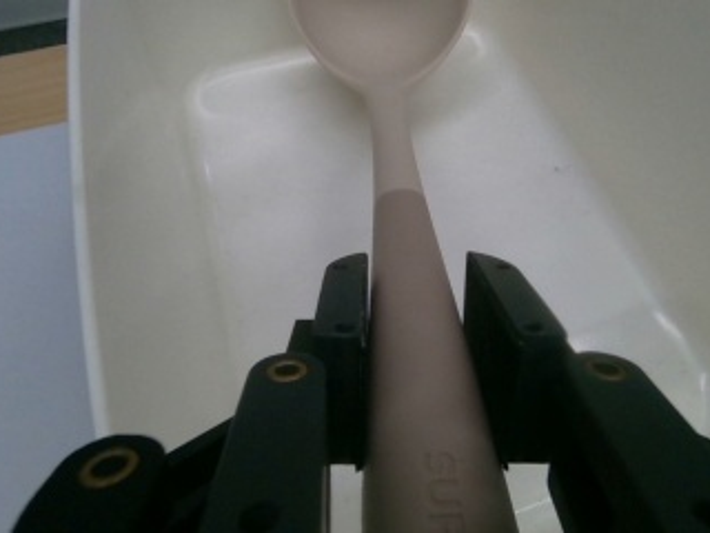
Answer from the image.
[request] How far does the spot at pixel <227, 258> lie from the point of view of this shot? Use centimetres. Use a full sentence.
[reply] In camera coordinates, the spot at pixel <227, 258> has a depth of 21.4 centimeters.
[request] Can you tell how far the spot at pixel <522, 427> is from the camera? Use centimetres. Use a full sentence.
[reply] Judging by eye, the spot at pixel <522, 427> is 7.3 centimeters from the camera.
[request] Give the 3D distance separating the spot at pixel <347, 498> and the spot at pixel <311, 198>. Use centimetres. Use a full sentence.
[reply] The real-world distance between the spot at pixel <347, 498> and the spot at pixel <311, 198> is approximately 13.1 centimeters.
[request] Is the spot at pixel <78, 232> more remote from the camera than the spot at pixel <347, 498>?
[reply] no
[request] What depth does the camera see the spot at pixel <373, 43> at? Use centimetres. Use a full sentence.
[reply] The camera is separated from the spot at pixel <373, 43> by 23.9 centimeters.
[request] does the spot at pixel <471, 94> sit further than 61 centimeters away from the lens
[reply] no
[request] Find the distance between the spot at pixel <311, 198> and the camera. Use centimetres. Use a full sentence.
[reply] In this image, the depth of the spot at pixel <311, 198> is roughly 23.0 centimeters.
